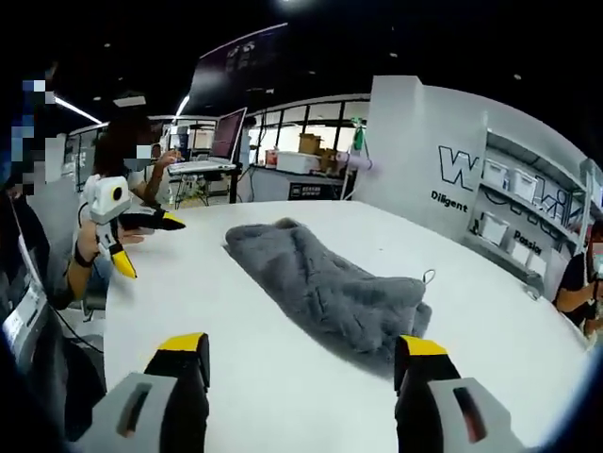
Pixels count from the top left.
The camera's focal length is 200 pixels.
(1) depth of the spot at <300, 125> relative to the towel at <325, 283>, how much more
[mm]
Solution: 4003
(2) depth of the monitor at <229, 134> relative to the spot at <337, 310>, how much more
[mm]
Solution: 502
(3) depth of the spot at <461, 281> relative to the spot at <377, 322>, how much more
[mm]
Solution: 206
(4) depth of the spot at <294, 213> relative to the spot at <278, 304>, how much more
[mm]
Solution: 425
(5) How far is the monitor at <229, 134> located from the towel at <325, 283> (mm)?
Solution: 779
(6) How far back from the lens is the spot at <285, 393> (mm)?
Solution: 149
